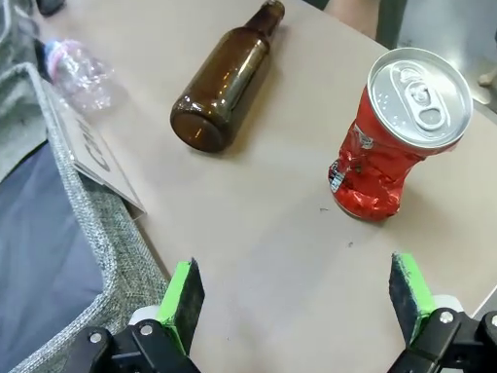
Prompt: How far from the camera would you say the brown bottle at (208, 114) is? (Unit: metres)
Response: 0.250 m

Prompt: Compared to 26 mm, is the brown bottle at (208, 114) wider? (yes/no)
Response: yes

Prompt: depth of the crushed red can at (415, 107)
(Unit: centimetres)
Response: 14.5 cm

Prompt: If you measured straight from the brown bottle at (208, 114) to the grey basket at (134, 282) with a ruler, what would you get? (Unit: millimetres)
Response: 129 mm

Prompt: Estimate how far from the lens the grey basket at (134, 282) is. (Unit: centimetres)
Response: 18.6 cm

